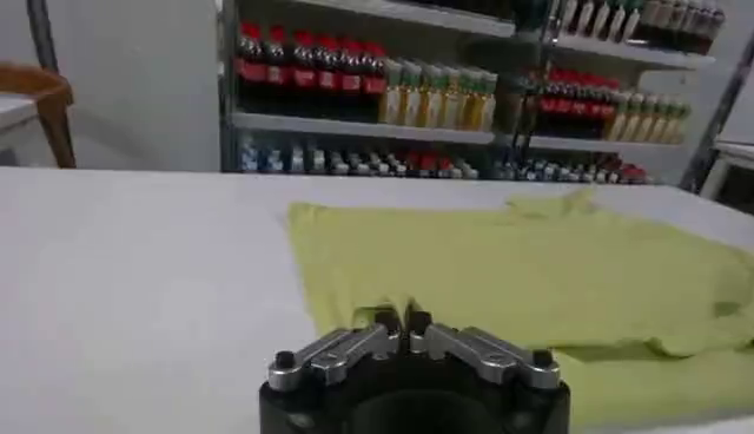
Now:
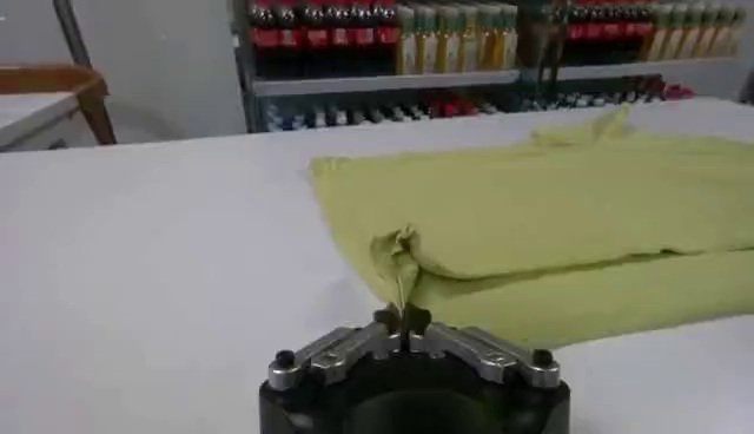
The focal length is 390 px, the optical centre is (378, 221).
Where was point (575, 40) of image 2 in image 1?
[547, 113]
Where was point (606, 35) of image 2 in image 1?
[574, 113]
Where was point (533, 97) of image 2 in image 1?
[505, 160]
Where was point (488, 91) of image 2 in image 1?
[463, 149]
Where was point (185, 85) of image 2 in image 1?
[160, 104]
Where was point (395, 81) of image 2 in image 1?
[376, 129]
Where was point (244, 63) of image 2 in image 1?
[226, 91]
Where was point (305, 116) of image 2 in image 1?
[282, 151]
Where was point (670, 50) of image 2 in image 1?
[628, 133]
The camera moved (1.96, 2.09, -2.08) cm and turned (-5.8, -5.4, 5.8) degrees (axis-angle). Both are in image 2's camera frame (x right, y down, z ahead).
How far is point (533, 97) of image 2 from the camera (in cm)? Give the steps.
Match in image 1: (505, 160)
Lens distortion: small
Without the rotation = (505, 160) rotated by (5.8, 5.4, -5.8) degrees = (541, 100)
Disparity in x = 541 - 533 = 8 px, too small to triangulate
Depth by eye ≈ 131.8 cm
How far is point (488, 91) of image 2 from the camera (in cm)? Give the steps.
Match in image 1: (463, 149)
Lens distortion: small
Without the rotation = (463, 149) rotated by (5.8, 5.4, -5.8) degrees = (495, 94)
Disparity in x = 495 - 488 = 7 px, too small to triangulate
Depth by eye ≈ 153.9 cm
